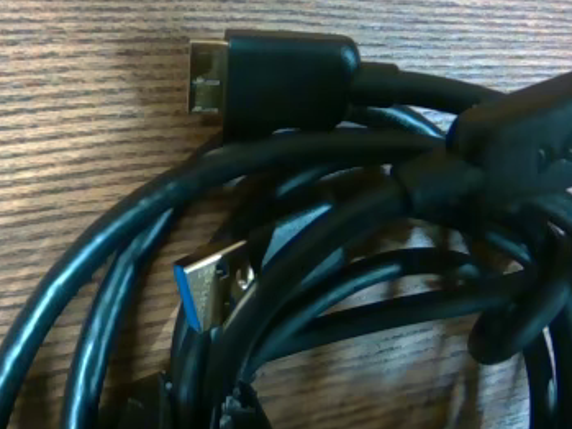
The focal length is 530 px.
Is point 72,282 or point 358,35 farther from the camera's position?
point 358,35

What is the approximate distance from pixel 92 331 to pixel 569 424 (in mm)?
104

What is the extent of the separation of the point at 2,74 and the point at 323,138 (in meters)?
0.054

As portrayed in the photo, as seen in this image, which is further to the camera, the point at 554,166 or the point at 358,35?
the point at 358,35

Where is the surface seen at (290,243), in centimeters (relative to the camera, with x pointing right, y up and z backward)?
(0.0, -0.5, -8.5)

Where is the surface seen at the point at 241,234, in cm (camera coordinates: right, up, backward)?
(-0.8, -0.4, -9.1)

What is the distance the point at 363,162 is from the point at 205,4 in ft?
0.132

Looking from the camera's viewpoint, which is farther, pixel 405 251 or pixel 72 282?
pixel 405 251

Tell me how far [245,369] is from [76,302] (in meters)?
0.032

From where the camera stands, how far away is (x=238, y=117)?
3.40 inches

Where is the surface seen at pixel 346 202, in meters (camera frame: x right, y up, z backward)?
(0.009, 0.002, -0.085)

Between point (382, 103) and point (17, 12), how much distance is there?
6.2 cm

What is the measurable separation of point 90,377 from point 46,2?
6.2 cm

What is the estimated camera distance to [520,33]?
0.443 ft

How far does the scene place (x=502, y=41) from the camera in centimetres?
13.3

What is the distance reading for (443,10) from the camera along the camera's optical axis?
0.123m

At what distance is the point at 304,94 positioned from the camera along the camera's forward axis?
8.8 cm

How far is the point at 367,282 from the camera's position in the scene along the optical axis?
10.3cm

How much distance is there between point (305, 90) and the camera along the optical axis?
88 mm

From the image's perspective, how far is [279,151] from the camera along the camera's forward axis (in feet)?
0.290

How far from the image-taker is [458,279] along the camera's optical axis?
0.114 m
